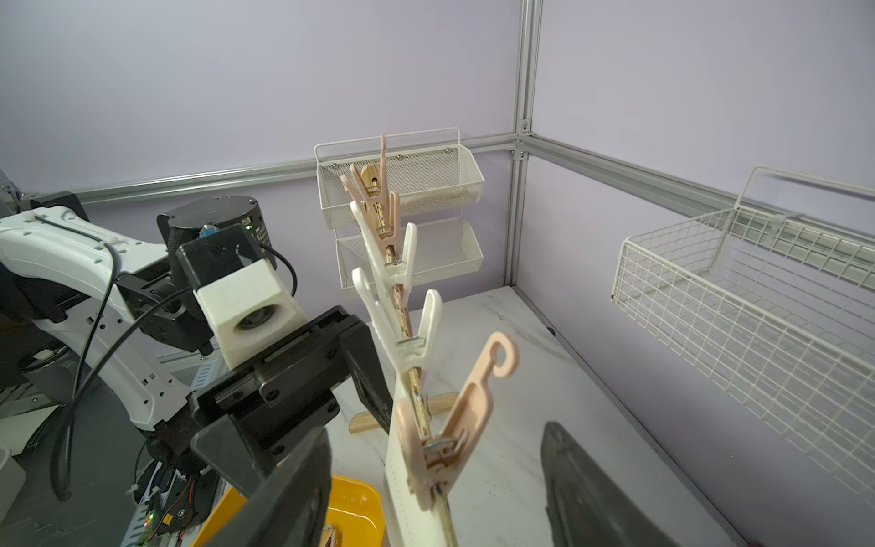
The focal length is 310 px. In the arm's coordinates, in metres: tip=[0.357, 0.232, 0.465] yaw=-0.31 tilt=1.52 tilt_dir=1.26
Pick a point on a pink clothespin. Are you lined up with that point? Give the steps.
Pink clothespin: pixel (445, 435)
Spot straight below the gripper: (436, 508)
Error right in the image ≈ 0.004 m
Error up in the image ≈ 0.015 m
Image right, in the arm's axes = (cos(yaw), sin(yaw)) = (cos(-0.31), sin(-0.31)) = (0.952, -0.305)
Image up, in the arm's axes = (-sin(yaw), cos(yaw)) = (0.305, 0.952)
Move = error right * image right + error up * image up = 0.004 * (0.952, -0.305) + 0.015 * (0.305, 0.952) = (0.008, 0.013) m
Goal = tip + move = (0.357, 0.232) + (0.008, 0.013) = (0.365, 0.245) m
Length of the move = sqrt(0.008^2 + 0.013^2) = 0.015 m
Lined up (within 0.02 m)? 0.015 < 0.02, so yes
